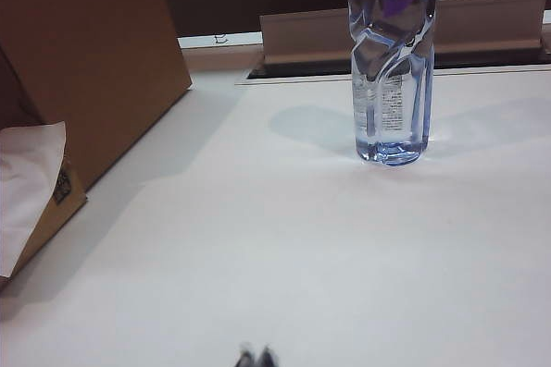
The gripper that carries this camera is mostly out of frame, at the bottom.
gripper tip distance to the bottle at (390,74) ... 0.26 m
